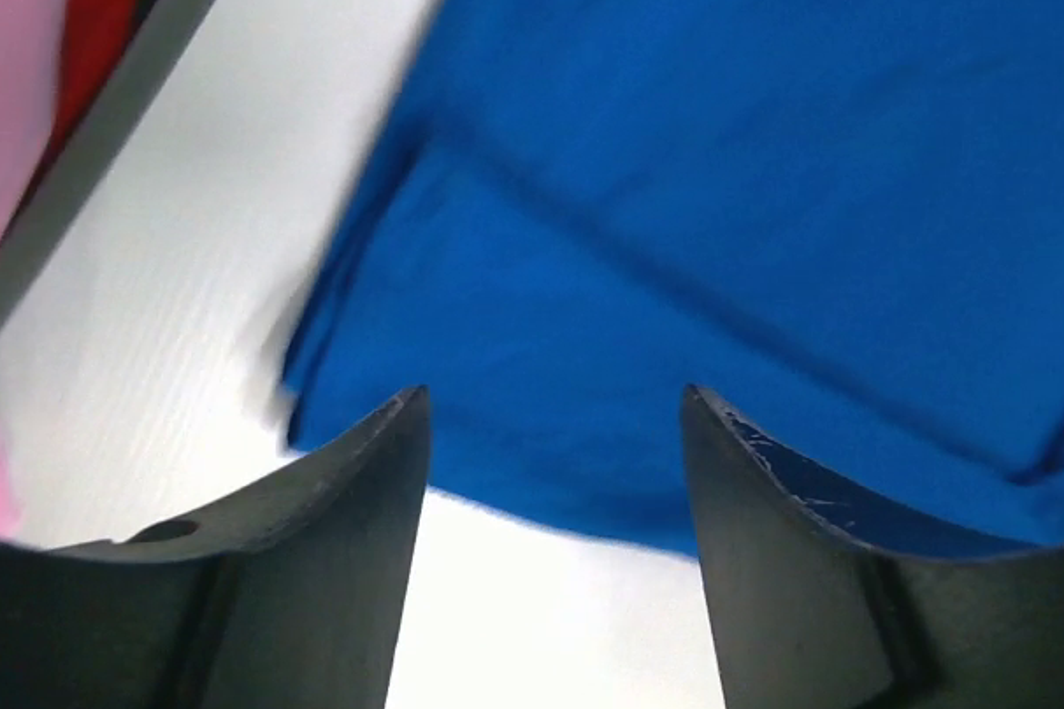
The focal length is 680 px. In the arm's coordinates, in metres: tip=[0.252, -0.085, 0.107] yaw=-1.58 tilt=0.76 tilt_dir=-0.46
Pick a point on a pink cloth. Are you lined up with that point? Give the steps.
Pink cloth: at (20, 58)
Going straight down, the gripper lands at: (454, 315)
Offset right in the image ≈ -0.095 m
Offset up in the image ≈ 0.070 m
Image right, in the arm's axes = (cos(yaw), sin(yaw)) = (cos(-1.58), sin(-1.58)) = (-0.009, -1.000)
Image up, in the arm's axes = (-sin(yaw), cos(yaw)) = (1.000, -0.009)
Move = offset right · image right + offset up · image up = -0.095 · (-0.009, -1.000) + 0.070 · (1.000, -0.009) = (0.071, 0.094) m
New position = tip + move = (0.252, -0.085) + (0.071, 0.094) = (0.323, 0.009) m
Length of the move = √(0.071² + 0.094²) = 0.118 m
Lined up (within 0.02 m)? 0.118 ≥ 0.02, so no
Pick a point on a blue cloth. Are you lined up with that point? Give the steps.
Blue cloth: at (776, 151)
Going straight down, the gripper lands at: (454, 315)
Offset right in the image ≈ 0.133 m
Offset up in the image ≈ 0.055 m
Image right, in the arm's axes = (cos(yaw), sin(yaw)) = (cos(-1.58), sin(-1.58)) = (-0.009, -1.000)
Image up, in the arm's axes = (-sin(yaw), cos(yaw)) = (1.000, -0.009)
Move = offset right · image right + offset up · image up = 0.133 · (-0.009, -1.000) + 0.055 · (1.000, -0.009) = (0.054, -0.133) m
New position = tip + move = (0.252, -0.085) + (0.054, -0.133) = (0.306, -0.218) m
Length of the move = √(0.054² + (-0.133)²) = 0.144 m
Lined up (within 0.02 m)? 0.144 ≥ 0.02, so no
